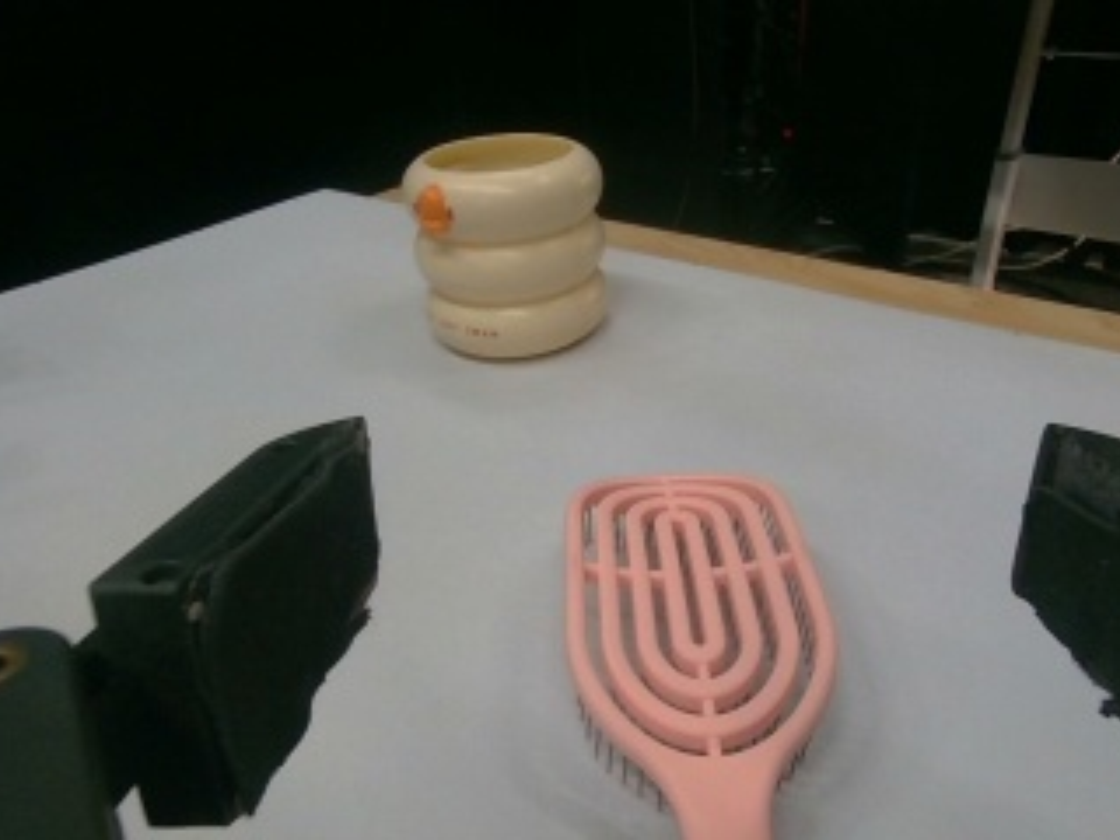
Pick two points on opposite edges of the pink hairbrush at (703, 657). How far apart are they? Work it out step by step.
Physical size: about 6.9 cm
Edges: (568, 657), (834, 657)
Size in the image = 834 - 568 = 266 px
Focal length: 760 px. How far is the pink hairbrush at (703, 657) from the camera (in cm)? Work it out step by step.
Distance from the camera = focal length * physical size / size in the image = 760 * 6.9 / 266 = 19.7 cm
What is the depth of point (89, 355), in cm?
44.0
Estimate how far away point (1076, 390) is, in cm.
35.5
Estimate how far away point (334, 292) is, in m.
0.498
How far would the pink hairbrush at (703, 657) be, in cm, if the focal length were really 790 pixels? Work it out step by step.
Distance from the camera = focal length * physical size / size in the image = 790 * 6.9 / 266 = 20.5 cm
